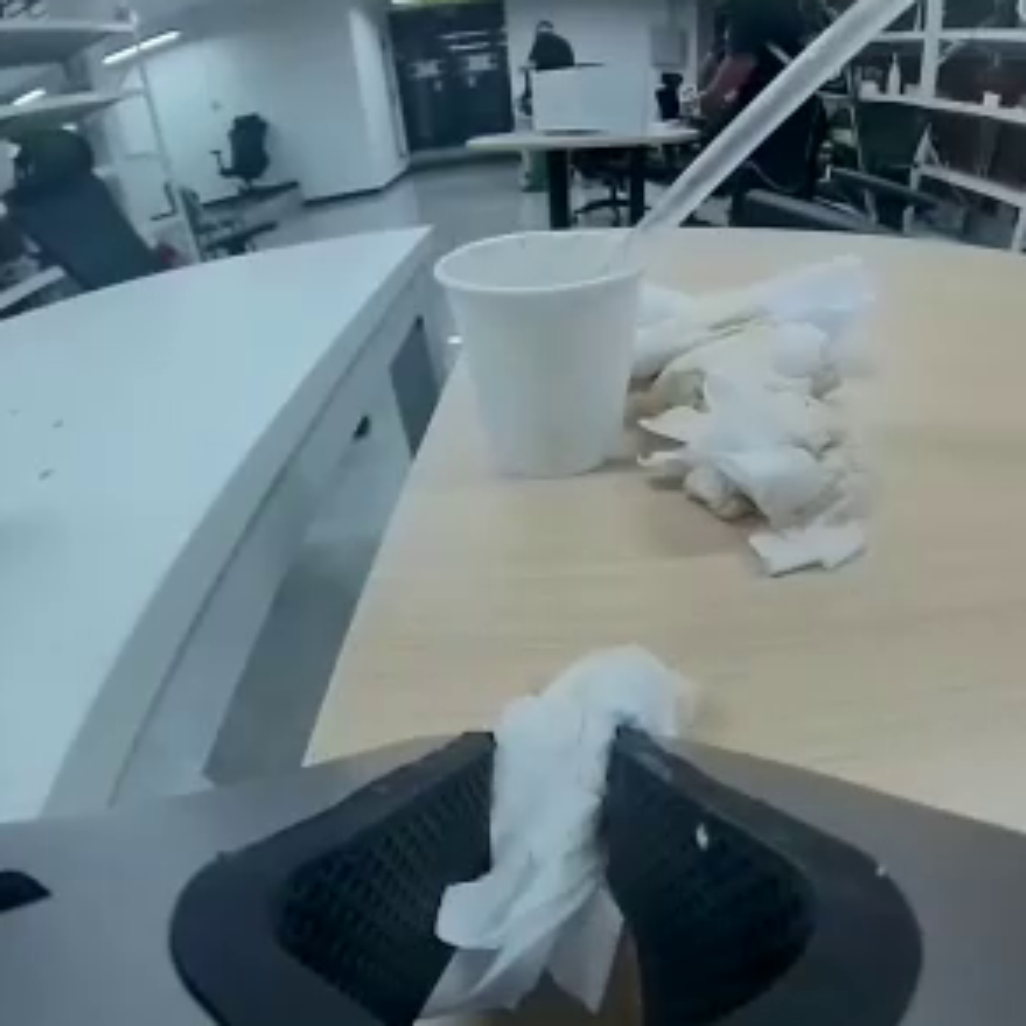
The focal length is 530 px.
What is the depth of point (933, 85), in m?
2.27
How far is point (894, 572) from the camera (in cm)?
14.0
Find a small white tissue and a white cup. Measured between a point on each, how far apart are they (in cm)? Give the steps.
Small white tissue: pixel (544, 845), depth ≈ 9.5 cm
White cup: pixel (544, 316), depth ≈ 14.6 cm
Difference in the image plane ≈ 12.1 cm
Depth difference = 14.6 − 9.5 = 5.1 cm
Distance = √(difference in the image plane² + depth difference²) = √(12.1² + 5.1²) = 13.1 cm
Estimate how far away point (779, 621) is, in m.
0.13
